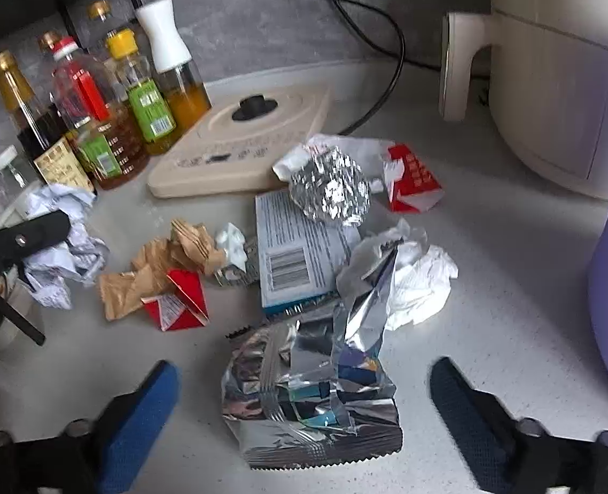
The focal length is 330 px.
Can you measure the crinkled silver foil bag near (313, 393) to the printed box near (297, 255), in millimeters?
around 98 millimeters

Would you say the foil ball near (329, 188) sits under 84 millimeters away from the camera?
no

The printed box near (297, 255) is how far from the camera, in millimeters?
around 193 millimeters

In terms of depth, which comes first from the camera: the crinkled silver foil bag near (313, 393) or the spot at pixel (512, 176)?
the crinkled silver foil bag near (313, 393)

Give the 3D distance separating the red carton scrap near (177, 305) and the foil ball near (329, 188). In millimeters, please.
around 123 millimeters

how far the spot at pixel (291, 256) from the spot at pixel (525, 41)
In millimeters, please.
around 244 millimeters

Tell me the distance between the camera and the red carton scrap near (177, 305). In millimeters, please.
around 204 millimeters

From where the camera sits, does the spot at pixel (156, 10) lie nearer than the spot at pixel (291, 256)?
no

